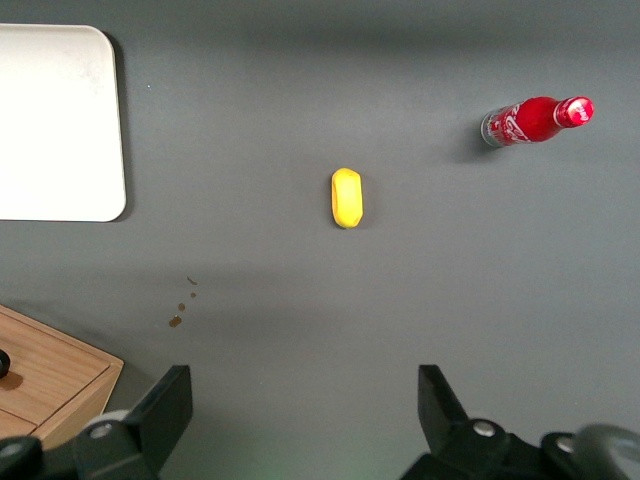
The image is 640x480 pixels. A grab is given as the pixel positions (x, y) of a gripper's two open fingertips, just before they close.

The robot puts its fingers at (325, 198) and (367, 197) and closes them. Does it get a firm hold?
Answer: Yes

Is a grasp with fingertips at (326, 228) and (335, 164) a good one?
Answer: No

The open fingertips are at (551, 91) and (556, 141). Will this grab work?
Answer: Yes

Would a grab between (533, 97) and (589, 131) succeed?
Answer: Yes

